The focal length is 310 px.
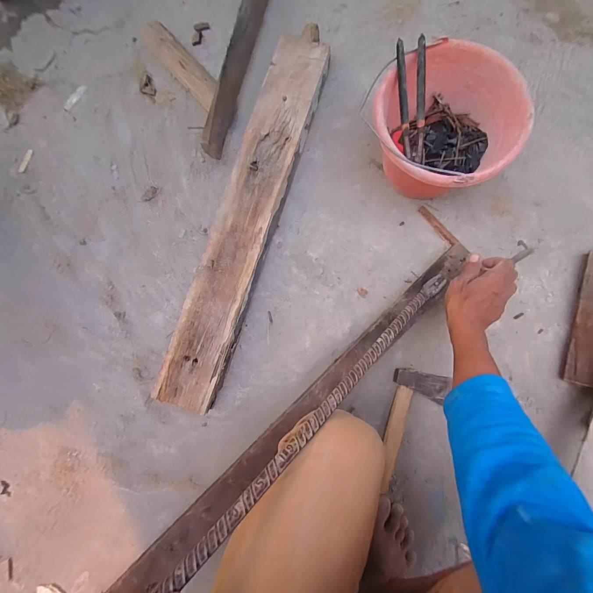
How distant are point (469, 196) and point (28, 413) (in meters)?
0.985

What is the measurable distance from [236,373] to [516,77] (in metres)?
0.690

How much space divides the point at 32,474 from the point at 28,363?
8.61 inches

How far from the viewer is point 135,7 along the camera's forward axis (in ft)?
2.433

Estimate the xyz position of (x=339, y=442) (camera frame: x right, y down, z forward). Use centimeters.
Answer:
(5.7, 19.1, 40.1)

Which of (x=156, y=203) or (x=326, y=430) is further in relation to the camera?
(x=156, y=203)

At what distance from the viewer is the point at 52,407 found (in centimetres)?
61.3

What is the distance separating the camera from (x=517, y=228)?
0.603 m

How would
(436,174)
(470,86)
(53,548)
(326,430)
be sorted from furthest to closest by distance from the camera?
(53,548) → (470,86) → (436,174) → (326,430)

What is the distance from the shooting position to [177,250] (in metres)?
0.654

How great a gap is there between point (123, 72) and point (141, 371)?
2.252ft

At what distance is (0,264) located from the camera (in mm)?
652

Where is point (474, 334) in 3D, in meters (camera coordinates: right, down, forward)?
(0.250, 0.053, 0.430)

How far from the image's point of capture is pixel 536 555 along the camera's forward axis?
22.7 centimetres

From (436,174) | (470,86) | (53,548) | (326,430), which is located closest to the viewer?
(326,430)

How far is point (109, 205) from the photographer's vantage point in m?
0.682

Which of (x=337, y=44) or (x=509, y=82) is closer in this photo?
(x=509, y=82)

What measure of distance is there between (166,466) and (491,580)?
546 millimetres

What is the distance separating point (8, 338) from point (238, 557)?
0.630 metres

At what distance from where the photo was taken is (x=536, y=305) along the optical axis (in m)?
0.592

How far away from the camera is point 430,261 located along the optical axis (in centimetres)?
61.1

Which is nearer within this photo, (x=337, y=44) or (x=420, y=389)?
(x=420, y=389)

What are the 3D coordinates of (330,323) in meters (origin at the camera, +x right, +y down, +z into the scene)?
(0.069, 0.054, 0.616)
